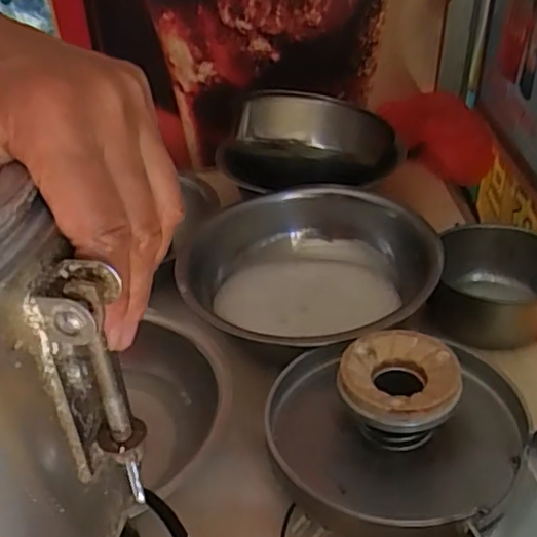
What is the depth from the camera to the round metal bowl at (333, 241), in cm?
81.4
